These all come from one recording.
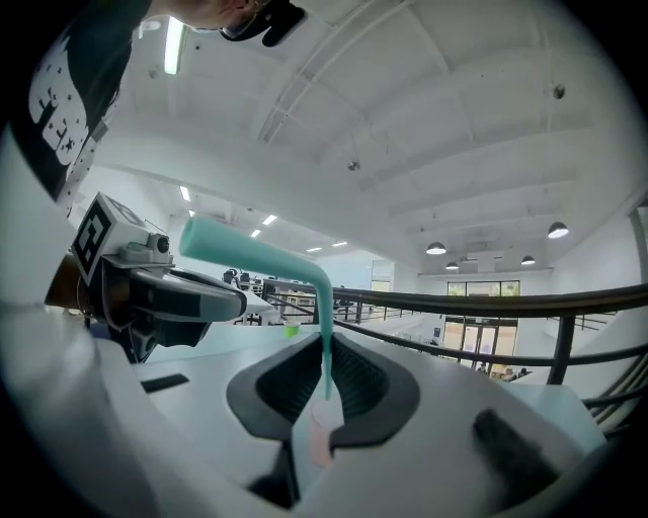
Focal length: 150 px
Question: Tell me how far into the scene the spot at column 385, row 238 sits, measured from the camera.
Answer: 468 cm

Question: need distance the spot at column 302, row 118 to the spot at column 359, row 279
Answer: 477 cm

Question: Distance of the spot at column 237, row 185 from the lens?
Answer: 222 cm

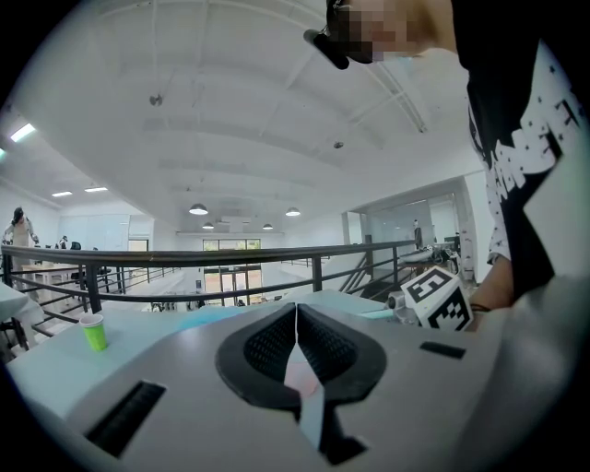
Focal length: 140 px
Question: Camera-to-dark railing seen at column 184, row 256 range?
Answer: 57 cm

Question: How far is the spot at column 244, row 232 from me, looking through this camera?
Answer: 647 cm

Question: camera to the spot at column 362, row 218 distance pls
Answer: 596 cm

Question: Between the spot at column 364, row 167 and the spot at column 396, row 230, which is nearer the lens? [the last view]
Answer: the spot at column 364, row 167

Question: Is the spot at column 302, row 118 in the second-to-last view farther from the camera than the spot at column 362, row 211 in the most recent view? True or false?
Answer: false

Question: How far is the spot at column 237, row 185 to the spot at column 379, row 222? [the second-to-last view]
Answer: 392 cm

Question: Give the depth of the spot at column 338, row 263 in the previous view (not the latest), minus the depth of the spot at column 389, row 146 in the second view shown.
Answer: 253 cm

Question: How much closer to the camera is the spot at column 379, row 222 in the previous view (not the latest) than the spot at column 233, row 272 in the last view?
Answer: 336 cm

